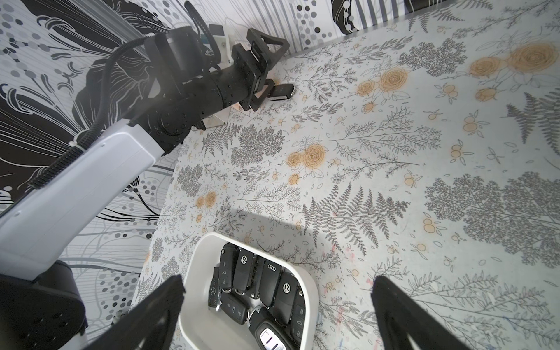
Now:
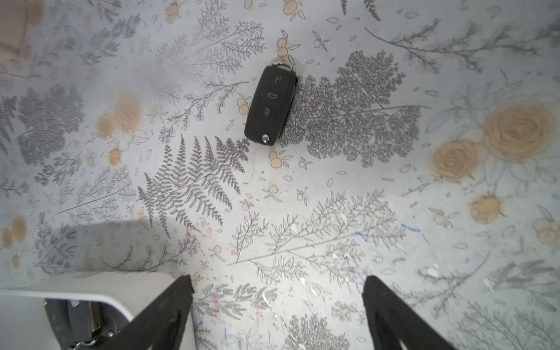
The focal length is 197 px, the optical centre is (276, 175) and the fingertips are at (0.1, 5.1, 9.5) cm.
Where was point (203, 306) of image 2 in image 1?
[327, 311]
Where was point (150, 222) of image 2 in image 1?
[304, 231]
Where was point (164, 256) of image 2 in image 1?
[307, 259]
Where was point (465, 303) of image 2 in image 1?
out of view
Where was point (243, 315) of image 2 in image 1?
[362, 336]
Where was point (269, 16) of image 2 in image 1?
[448, 128]
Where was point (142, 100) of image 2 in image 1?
[327, 152]
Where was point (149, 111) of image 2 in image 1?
[330, 160]
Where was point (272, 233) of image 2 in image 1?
[411, 281]
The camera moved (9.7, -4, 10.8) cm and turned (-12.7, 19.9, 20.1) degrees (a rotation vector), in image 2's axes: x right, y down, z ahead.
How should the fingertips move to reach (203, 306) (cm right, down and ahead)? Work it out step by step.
Same point in image 1: (327, 311)
Lens distortion: small
With the camera's turn undone = (327, 311) rotated by (12.7, -19.9, -20.1) degrees = (287, 239)
Parallax in x = 287 - 203 = 84 px
Pixels from centre = 287 - 276 = 11 px
Depth = (focal length * move right - pixels from centre * move ahead) / parallax = (197 * 9.7 - 11 * 10.8) / 84 = (1910.9 - 118.8) / 84 = 1792.1 / 84 = 21.3 cm
Right of the camera ~ -8.0 cm
Down from the camera ~ 13.3 cm
From the fingertips = (right, down, depth) - fingertips = (-8.0, 13.3, 21.3) - (0.1, 5.1, 9.5) = (-8.1, 8.2, 11.8) cm
Would closing now pinch that exact spot? no
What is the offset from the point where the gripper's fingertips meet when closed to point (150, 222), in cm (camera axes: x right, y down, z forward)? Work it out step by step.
Same point in image 1: (304, 231)
Lens distortion: small
With the camera's turn undone = (304, 231) rotated by (12.7, -19.9, -20.1) degrees = (246, 186)
Parallax in x = 246 - 150 = 96 px
Pixels from centre = 246 - 276 = -30 px
Depth = (focal length * move right - pixels from centre * move ahead) / parallax = (197 * 9.7 - (-30) * 10.8) / 96 = (1910.9 - (-324)) / 96 = 2234.9 / 96 = 23.3 cm
Right of the camera ~ -15.1 cm
Down from the camera ~ 5.2 cm
From the fingertips = (right, down, depth) - fingertips = (-15.1, 5.2, 23.3) - (0.1, 5.1, 9.5) = (-15.2, 0.1, 13.8) cm
Would closing now pinch that exact spot? no
